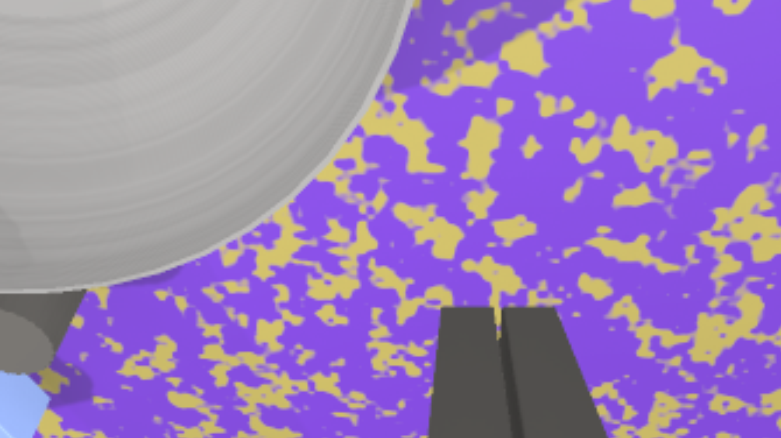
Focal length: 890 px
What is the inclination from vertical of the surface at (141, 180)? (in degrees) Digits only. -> 31
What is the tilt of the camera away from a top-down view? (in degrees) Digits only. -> 41
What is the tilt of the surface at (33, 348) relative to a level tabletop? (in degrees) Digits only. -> 0
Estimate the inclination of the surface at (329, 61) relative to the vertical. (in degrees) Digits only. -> 28
